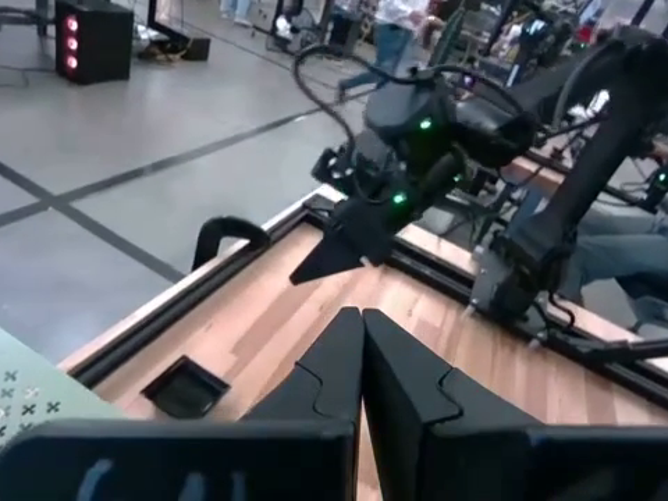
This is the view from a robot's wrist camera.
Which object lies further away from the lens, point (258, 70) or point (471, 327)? Point (258, 70).
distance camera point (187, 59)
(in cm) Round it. 427 cm.
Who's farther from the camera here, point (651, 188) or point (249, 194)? Point (249, 194).
